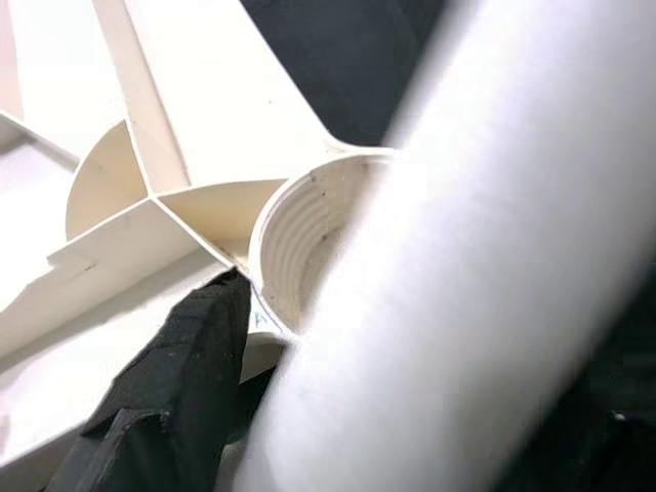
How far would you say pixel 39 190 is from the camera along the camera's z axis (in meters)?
0.192

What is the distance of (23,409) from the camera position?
5.67 inches

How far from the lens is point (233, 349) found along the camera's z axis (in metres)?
0.083

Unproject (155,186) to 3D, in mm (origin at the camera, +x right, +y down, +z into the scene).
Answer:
(-63, -18, 152)

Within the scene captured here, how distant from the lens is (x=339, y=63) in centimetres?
17.1

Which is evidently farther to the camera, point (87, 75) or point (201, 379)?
point (87, 75)

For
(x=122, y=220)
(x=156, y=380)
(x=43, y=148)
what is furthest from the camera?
(x=43, y=148)

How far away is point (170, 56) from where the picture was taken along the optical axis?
201mm

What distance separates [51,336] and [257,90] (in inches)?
4.98

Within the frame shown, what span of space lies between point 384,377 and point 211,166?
0.422 feet

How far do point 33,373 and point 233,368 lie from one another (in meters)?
0.117

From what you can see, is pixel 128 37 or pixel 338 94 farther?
pixel 128 37

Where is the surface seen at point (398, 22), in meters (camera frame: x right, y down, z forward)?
(0.030, -0.089, 0.173)

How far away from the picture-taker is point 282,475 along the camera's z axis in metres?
0.065

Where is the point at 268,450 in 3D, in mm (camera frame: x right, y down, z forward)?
(-10, 36, 68)

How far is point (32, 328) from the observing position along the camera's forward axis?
15.8 centimetres

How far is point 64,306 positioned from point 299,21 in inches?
6.11

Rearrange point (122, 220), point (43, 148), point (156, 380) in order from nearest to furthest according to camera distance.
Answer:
1. point (156, 380)
2. point (122, 220)
3. point (43, 148)

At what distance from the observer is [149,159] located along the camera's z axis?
0.161 metres

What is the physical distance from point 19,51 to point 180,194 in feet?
0.559

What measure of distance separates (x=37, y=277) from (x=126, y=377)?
10.7 cm

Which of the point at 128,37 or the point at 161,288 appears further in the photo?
the point at 128,37

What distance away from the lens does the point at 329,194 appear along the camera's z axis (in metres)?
0.129
